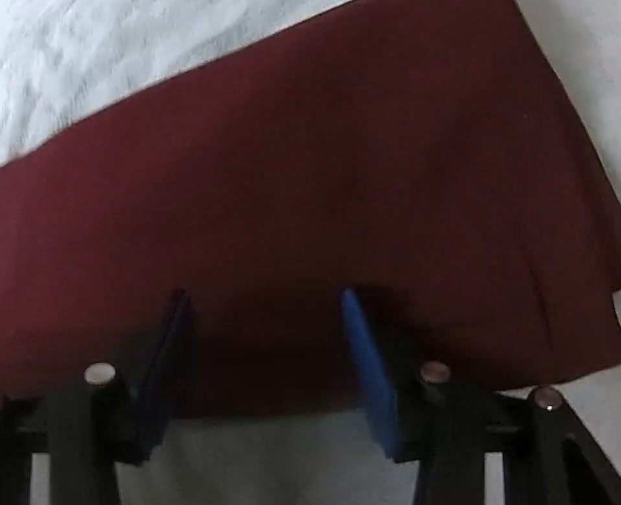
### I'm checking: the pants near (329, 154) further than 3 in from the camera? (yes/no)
Yes

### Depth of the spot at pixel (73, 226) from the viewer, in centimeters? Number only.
16.1

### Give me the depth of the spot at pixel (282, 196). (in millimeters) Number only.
135

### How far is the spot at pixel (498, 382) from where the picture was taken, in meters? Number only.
0.111

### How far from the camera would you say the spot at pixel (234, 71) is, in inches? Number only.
5.9

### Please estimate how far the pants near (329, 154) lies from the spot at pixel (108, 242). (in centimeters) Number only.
10.0

